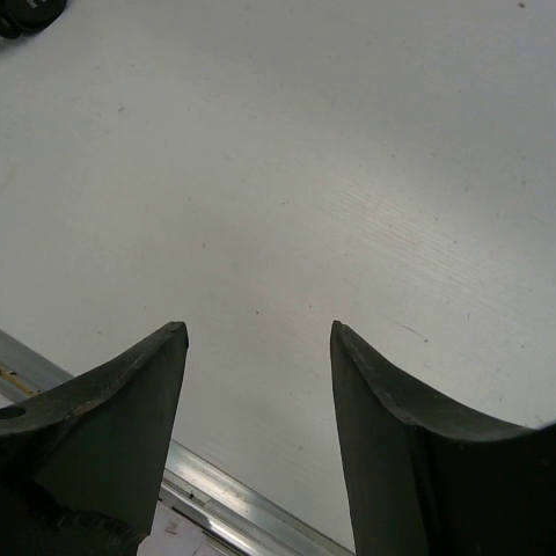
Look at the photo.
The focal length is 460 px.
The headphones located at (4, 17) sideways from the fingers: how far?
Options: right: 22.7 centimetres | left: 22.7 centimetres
left: 22.7 centimetres
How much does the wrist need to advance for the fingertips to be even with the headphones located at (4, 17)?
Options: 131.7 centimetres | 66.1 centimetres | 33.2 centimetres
33.2 centimetres
